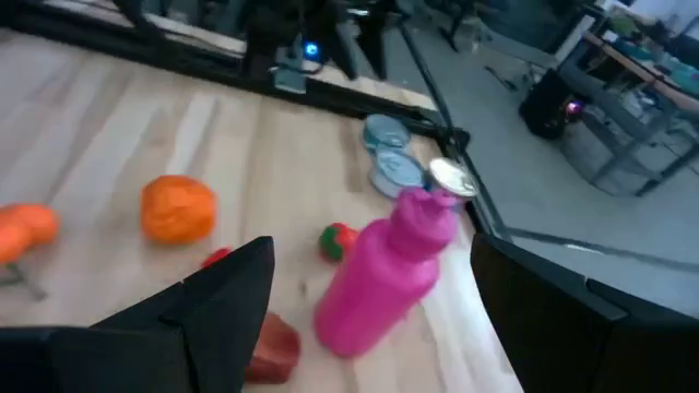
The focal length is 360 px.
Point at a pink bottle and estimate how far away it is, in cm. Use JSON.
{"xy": [387, 274], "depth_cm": 26.0}
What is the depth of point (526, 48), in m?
5.055
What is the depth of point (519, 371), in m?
0.085
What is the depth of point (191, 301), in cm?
6.6
